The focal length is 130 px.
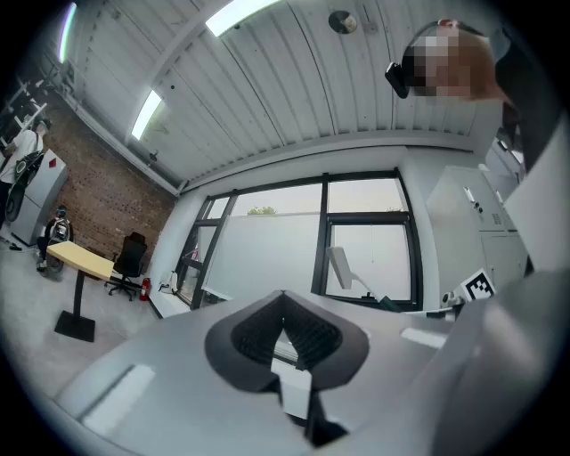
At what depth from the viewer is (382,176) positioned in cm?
143.3

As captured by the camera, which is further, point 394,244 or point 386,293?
point 394,244

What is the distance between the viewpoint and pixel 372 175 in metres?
1.49

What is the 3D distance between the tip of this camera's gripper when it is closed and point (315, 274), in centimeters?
114.5

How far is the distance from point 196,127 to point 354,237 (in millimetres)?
2652

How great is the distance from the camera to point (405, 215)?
1.06 m

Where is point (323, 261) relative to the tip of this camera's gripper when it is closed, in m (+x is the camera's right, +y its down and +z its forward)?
(0.354, 0.251, 1.088)

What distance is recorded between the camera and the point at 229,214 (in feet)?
7.29

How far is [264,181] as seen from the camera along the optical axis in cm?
210.8

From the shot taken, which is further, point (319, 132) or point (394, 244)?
point (319, 132)

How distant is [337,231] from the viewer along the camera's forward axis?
139.3 centimetres

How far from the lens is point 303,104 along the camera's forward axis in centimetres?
122.2

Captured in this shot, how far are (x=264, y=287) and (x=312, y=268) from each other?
561 mm

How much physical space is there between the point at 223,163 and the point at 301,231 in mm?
1912

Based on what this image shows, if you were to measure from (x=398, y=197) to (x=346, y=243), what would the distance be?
2.834ft

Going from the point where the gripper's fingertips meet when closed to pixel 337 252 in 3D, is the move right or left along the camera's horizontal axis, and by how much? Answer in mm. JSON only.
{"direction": "right", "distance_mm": 88}

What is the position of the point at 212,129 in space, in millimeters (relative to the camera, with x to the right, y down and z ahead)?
(-1071, -1474, 1594)

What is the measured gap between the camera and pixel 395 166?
4.325 ft

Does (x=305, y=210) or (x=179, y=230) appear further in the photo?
(x=179, y=230)

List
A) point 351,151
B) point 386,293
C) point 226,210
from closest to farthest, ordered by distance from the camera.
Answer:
point 386,293
point 351,151
point 226,210

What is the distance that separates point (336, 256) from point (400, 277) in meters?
1.25

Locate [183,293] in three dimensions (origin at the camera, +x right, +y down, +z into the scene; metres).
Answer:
(-1.737, 1.115, 1.854)

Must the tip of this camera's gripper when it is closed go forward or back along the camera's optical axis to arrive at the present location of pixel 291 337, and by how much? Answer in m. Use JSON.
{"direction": "back", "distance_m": 0.019}

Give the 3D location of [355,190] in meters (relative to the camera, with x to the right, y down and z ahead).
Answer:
(0.892, -0.482, 1.538)

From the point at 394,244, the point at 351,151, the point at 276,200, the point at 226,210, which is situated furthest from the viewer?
the point at 226,210

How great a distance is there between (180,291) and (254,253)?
166.5 centimetres

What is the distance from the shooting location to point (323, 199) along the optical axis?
1.51 m
